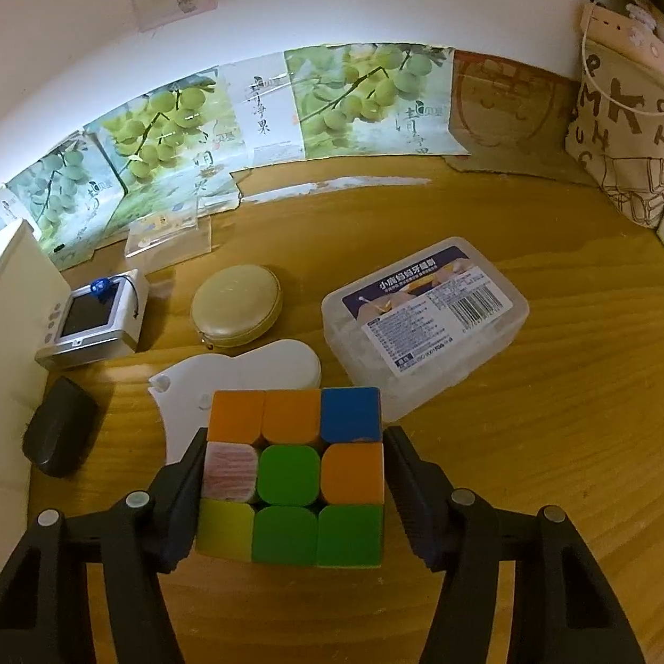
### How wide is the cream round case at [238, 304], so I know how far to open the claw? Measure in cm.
I'd estimate 5.2 cm.

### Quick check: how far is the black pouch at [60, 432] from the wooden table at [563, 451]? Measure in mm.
Close to 270 mm.

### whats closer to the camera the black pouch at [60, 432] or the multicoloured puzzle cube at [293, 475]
The multicoloured puzzle cube is closer.

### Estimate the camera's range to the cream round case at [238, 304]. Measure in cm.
I'd estimate 17.5 cm.

